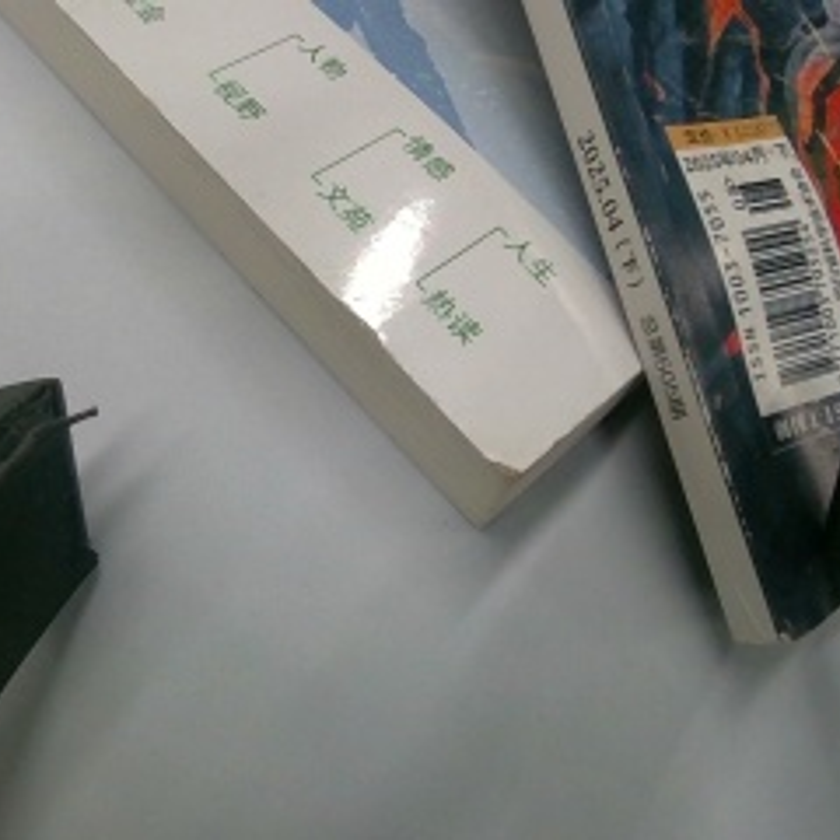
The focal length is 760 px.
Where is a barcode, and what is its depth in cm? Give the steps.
Location: (799, 323)
Edge pixels: (774, 221), (811, 374)
Apparent size = sqrt((811 - 774)**2 + (374 - 221)**2) = 157 px
True size ~ 2.1 cm
Distance from the camera = focal length * true size / apparent size = 760 * 2.1 / 157 = 10.2 cm
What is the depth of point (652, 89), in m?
0.100
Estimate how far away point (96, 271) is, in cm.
11.1
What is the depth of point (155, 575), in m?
0.094
